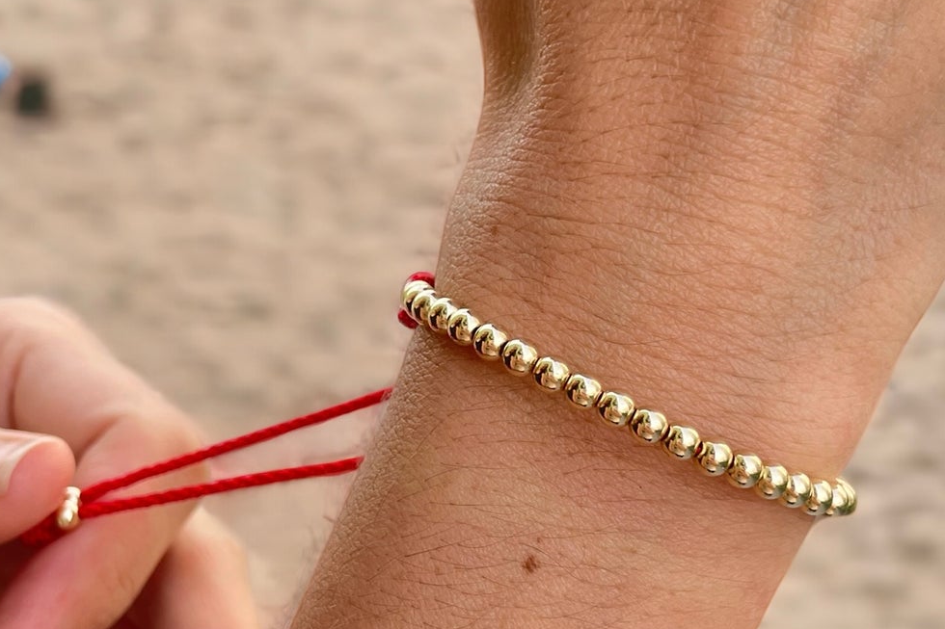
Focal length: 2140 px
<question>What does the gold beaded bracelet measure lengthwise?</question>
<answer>That's around 0.062 m.</answer>
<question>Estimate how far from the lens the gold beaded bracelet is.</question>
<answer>I'd estimate 0.267 m.</answer>
